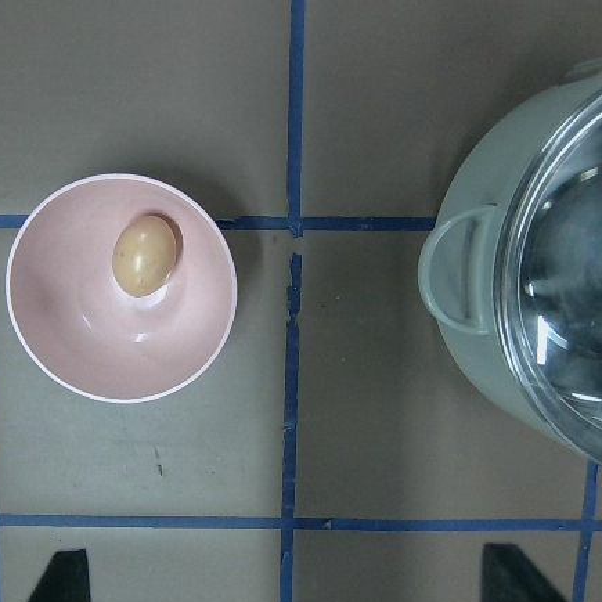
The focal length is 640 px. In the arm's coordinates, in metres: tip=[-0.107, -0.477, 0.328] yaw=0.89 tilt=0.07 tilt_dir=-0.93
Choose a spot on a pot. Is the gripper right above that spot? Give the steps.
Pot: at (469, 276)
Where the gripper would land: (254, 334)
Gap right in the image ≈ 0.119 m
Gap up in the image ≈ 0.054 m
Image right, in the arm's axes = (cos(yaw), sin(yaw)) = (cos(0.89), sin(0.89)) = (0.629, 0.777)
Image up, in the arm's axes = (-sin(yaw), cos(yaw)) = (-0.777, 0.629)
Move = gap right · image right + gap up · image up = 0.119 · (0.629, 0.777) + 0.054 · (-0.777, 0.629) = (0.033, 0.126) m
Goal = tip + move = (-0.107, -0.477) + (0.033, 0.126) = (-0.074, -0.351) m
Distance to move = √(0.033² + 0.126²) = 0.130 m
Lined up (within 0.02 m)? 0.130 ≥ 0.02, so no
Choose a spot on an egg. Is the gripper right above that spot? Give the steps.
Egg: at (143, 253)
Where the gripper would land: (254, 334)
Gap right in the image ≈ -0.077 m
Gap up in the image ≈ 0.064 m
Image right, in the arm's axes = (cos(yaw), sin(yaw)) = (cos(0.89), sin(0.89)) = (0.629, 0.777)
Image up, in the arm's axes = (-sin(yaw), cos(yaw)) = (-0.777, 0.629)
Move = gap right · image right + gap up · image up = -0.077 · (0.629, 0.777) + 0.064 · (-0.777, 0.629) = (-0.098, -0.020) m
Goal = tip + move = (-0.107, -0.477) + (-0.098, -0.020) = (-0.205, -0.497) m
Distance to move = √((-0.098)² + (-0.020)²) = 0.100 m
Lined up (within 0.02 m)? 0.100 ≥ 0.02, so no
